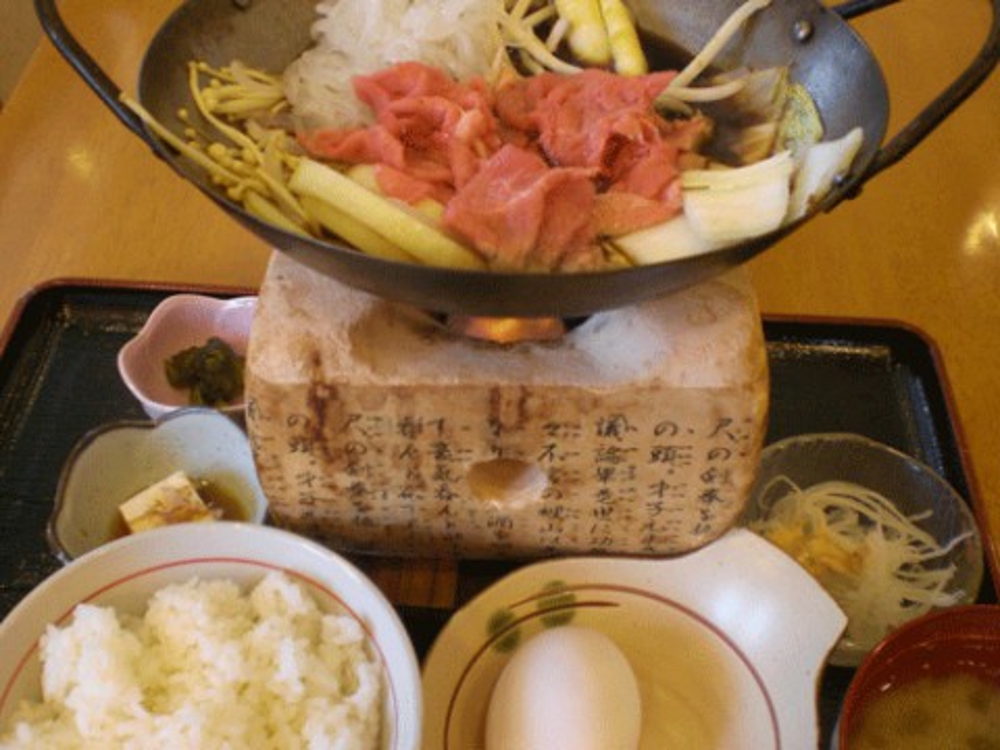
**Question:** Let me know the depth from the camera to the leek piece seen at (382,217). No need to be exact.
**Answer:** It's 46 centimetres away.

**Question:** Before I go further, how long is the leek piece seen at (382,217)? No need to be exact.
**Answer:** 7 centimetres.

